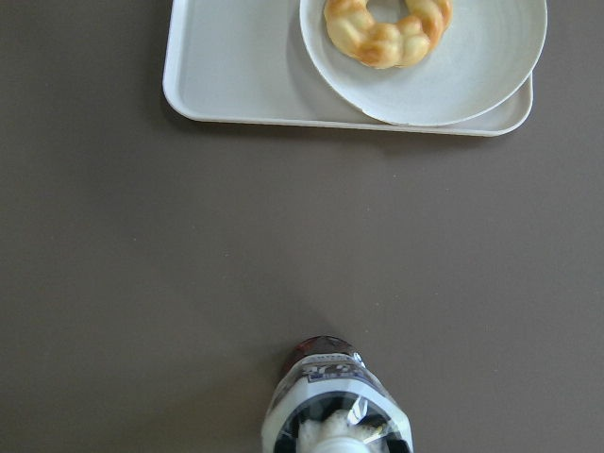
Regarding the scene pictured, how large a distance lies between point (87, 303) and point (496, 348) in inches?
12.80

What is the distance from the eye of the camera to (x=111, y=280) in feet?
1.160

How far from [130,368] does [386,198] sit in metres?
0.244

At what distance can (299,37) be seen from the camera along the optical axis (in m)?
0.380

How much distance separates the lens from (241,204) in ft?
1.183

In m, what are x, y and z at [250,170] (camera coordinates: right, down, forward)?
(-0.044, -0.046, 0.365)

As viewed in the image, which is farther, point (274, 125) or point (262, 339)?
point (274, 125)

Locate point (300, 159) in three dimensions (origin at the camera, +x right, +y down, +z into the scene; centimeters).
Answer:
(-0.2, -5.5, 36.5)

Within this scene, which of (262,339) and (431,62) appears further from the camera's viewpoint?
(431,62)

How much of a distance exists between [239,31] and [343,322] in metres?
0.265

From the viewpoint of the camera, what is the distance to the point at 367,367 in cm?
33.7

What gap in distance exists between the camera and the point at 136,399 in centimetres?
33.8

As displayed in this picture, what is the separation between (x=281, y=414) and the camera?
18.7 centimetres

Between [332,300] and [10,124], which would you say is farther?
[10,124]

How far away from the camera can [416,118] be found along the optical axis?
1.164 ft

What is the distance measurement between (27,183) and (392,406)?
0.345m

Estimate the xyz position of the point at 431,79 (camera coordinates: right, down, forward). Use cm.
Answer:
(10.8, -12.2, 36.7)

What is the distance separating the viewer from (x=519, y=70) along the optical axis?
0.352m

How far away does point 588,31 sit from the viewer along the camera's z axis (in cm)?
37.5

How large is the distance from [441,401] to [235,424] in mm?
158

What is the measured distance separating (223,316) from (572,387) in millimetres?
273
